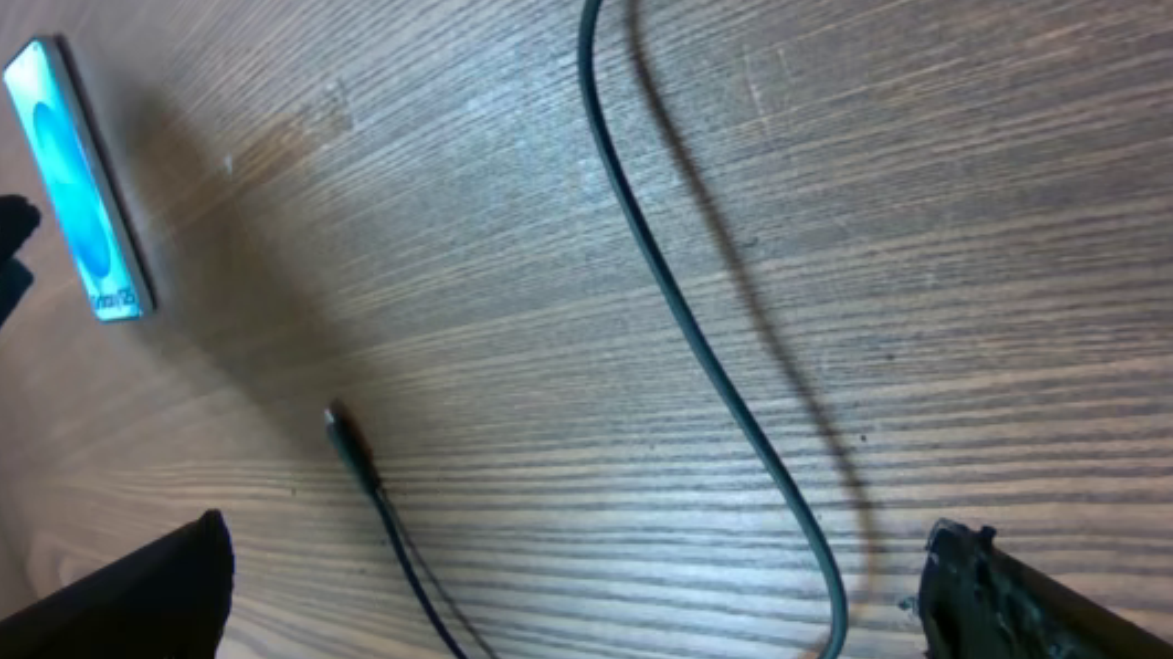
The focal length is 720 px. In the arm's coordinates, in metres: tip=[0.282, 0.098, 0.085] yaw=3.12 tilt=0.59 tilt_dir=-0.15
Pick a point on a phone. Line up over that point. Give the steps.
Phone: at (43, 89)
Where the gripper would land: (807, 326)
Offset right in the picture: about -0.390 m
Offset up in the picture: about 0.038 m
Picture right, in the arm's axes = (cos(yaw), sin(yaw)) = (cos(3.12), sin(3.12)) = (-1.000, 0.022)
Picture up, in the arm's axes = (-sin(yaw), cos(yaw)) = (-0.022, -1.000)
Move = offset right * picture right + offset up * picture up = -0.390 * (-1.000, 0.022) + 0.038 * (-0.022, -1.000) = (0.389, -0.047) m
Goal = tip + move = (0.282, 0.098) + (0.389, -0.047) = (0.671, 0.051) m
Distance to move = sqrt(0.389^2 + (-0.047)^2) = 0.392 m
Already lined up (within 0.02 m)? 0.392 >= 0.02, so no
